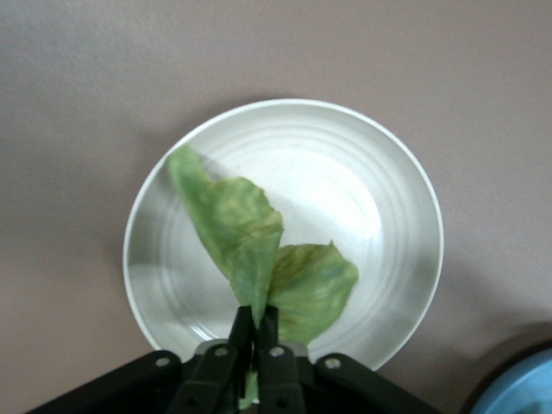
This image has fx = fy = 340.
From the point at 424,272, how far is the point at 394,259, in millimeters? I'd say 21mm.
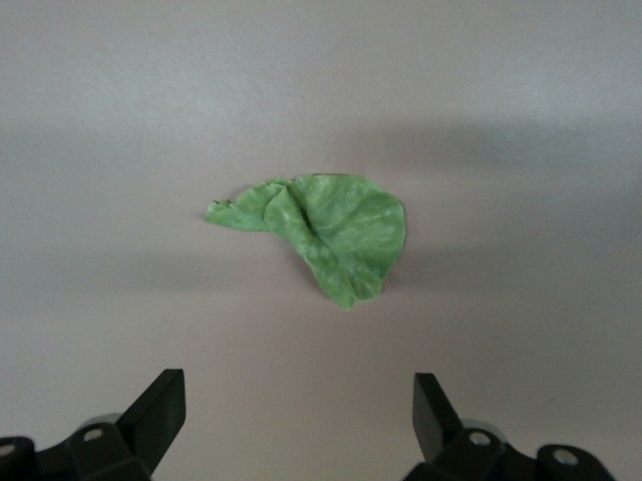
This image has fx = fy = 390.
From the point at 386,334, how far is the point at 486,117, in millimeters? I'd say 183mm.
